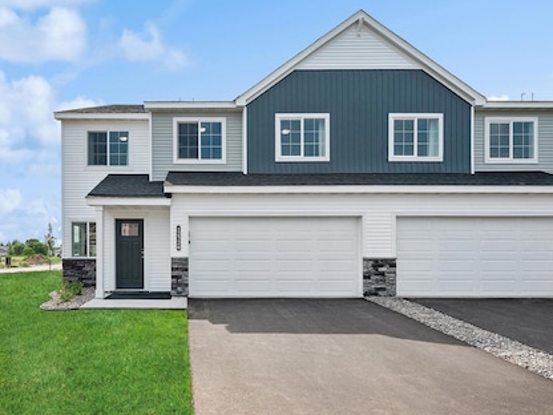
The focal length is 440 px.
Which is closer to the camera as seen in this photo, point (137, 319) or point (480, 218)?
point (137, 319)

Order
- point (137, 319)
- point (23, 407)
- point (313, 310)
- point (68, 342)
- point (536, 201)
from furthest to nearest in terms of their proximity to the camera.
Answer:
point (536, 201)
point (313, 310)
point (137, 319)
point (68, 342)
point (23, 407)

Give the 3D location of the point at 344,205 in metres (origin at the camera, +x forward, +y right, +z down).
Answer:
(13.00, 1.98, -0.06)

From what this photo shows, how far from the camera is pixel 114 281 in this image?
13458 millimetres

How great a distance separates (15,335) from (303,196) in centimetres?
802

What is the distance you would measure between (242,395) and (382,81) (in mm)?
11677

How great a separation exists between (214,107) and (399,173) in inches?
246

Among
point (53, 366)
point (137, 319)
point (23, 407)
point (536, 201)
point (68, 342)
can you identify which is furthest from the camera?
point (536, 201)

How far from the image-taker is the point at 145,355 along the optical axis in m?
6.74

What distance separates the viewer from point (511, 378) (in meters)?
6.41

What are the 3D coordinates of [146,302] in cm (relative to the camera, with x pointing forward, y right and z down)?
(1153, -350, 256)

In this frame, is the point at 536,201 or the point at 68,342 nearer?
the point at 68,342

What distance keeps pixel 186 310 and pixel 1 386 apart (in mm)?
5542

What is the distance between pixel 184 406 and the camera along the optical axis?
4.87 metres

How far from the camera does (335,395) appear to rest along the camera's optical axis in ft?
18.2

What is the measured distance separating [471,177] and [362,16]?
6108 millimetres

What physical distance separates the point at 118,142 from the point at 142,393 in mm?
11197

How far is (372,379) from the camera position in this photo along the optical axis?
6.22 meters

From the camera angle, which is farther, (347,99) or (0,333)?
(347,99)

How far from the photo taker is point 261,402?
524cm

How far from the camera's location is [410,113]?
14.5 m

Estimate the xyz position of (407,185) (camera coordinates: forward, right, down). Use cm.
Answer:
(1289, 373, -63)

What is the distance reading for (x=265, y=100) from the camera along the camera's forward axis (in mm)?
14087
